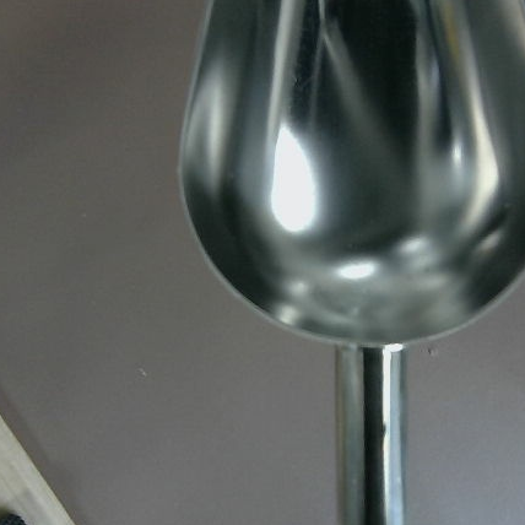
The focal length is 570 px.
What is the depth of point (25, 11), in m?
0.327
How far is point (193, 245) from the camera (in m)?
0.361
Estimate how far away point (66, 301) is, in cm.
35.7
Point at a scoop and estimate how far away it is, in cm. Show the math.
Position in the image: (368, 157)
Opposite edges: (220, 273), (520, 273)
Size in the image = 520 - 220 = 300 px
True size ≈ 7.1 cm
Distance from the camera = focal length · true size / size in the image = 570 · 7.1 / 300 = 13.5 cm
